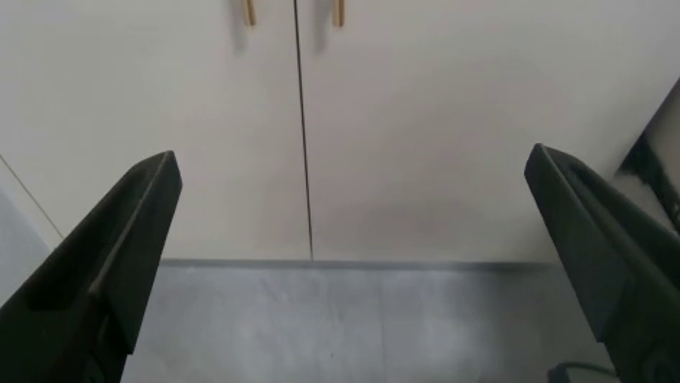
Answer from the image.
Distance (point x=425, y=74, point x=182, y=377) (mm)	614
depth at point x=182, y=377 (mm)	767
line length point x=376, y=281 to point x=553, y=129 (mm)	438
point x=558, y=114 z-depth (mm)	538
